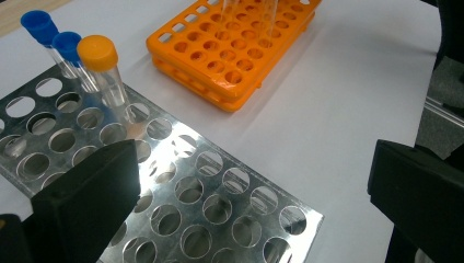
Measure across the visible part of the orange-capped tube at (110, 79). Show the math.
Actual size ≈ 5.5 cm
Opposite edges: (89, 36), (123, 104)
Apparent size = sqrt((123 - 89)^2 + (104 - 36)^2) = 76 px
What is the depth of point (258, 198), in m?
0.16
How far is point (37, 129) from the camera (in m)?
0.17
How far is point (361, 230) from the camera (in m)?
0.23
